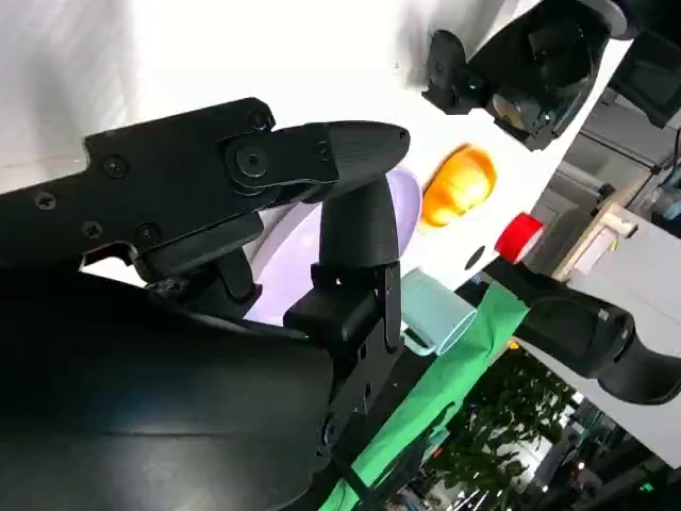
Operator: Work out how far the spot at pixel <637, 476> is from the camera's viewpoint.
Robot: Approximately 154.5 in.
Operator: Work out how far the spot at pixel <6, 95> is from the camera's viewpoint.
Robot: Approximately 5.6 in.
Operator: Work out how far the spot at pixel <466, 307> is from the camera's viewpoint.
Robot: Approximately 21.2 in.
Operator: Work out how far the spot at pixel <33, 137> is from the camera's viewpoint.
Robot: Approximately 6.2 in.
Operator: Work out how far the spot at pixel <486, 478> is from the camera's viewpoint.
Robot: Approximately 168.4 in.
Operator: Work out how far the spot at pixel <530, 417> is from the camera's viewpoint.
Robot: Approximately 171.6 in.
